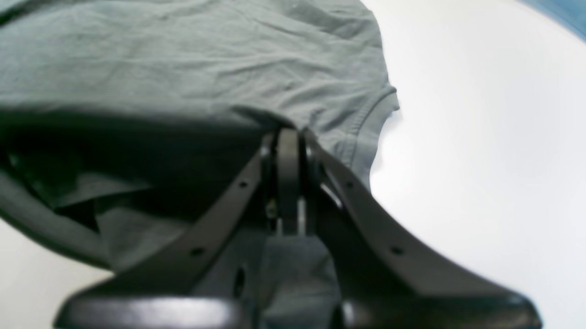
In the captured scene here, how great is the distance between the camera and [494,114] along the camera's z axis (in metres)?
0.256

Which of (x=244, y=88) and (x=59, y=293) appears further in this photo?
(x=244, y=88)

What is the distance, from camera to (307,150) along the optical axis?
9.8 centimetres

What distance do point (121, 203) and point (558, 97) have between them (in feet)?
1.466

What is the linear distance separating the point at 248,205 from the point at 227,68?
193 mm

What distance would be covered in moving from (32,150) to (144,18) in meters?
0.163

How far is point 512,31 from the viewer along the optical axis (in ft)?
1.093

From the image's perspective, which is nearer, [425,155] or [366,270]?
[366,270]

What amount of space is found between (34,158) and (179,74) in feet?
0.392

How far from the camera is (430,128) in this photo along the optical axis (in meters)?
0.235

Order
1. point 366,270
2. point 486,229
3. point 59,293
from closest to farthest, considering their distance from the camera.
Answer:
point 366,270 < point 59,293 < point 486,229

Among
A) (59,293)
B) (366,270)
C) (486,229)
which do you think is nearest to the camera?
(366,270)

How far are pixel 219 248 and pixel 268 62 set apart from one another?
0.219m

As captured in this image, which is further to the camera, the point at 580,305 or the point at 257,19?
the point at 257,19

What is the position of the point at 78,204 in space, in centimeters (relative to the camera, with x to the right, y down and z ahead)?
(-13.6, 2.5, 15.7)

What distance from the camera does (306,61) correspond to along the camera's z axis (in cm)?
24.8

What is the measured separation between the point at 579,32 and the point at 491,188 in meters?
0.374

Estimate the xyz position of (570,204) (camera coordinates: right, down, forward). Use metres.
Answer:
(0.252, 0.035, 0.223)

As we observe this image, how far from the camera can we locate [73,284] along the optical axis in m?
0.141

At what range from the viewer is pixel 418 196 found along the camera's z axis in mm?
203

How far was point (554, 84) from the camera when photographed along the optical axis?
295 millimetres

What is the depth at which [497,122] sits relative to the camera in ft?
0.824

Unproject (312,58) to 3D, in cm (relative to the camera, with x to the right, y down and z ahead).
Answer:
(1.9, -10.7, 25.3)
